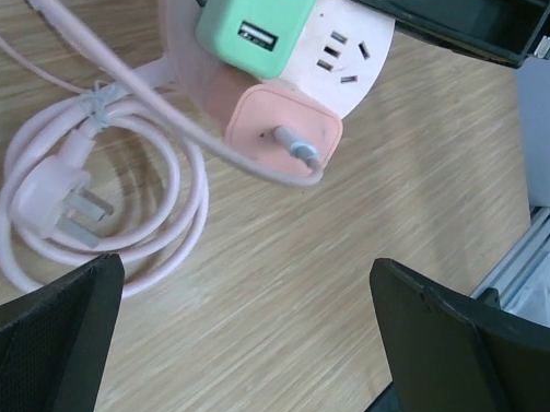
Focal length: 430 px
1. Not the pixel distance, the real one: how far is the green plug at (259, 7) from the pink plug at (282, 132)? Roughly is fine.
4 centimeters.
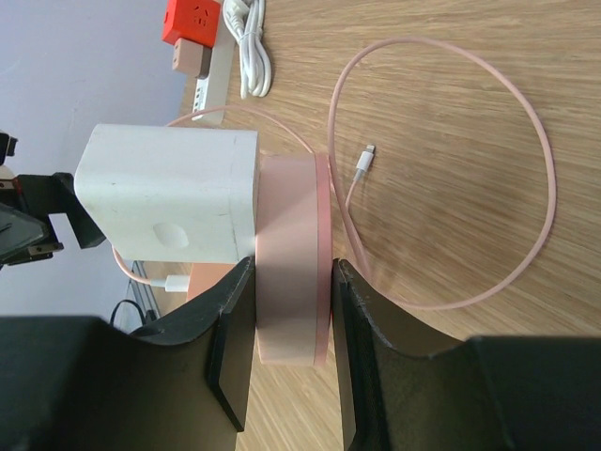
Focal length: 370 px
2. Not the pixel distance, the real one: how far is the white plug at (169, 193) from pixel (347, 366)? Roughly is fine.
8 centimeters.
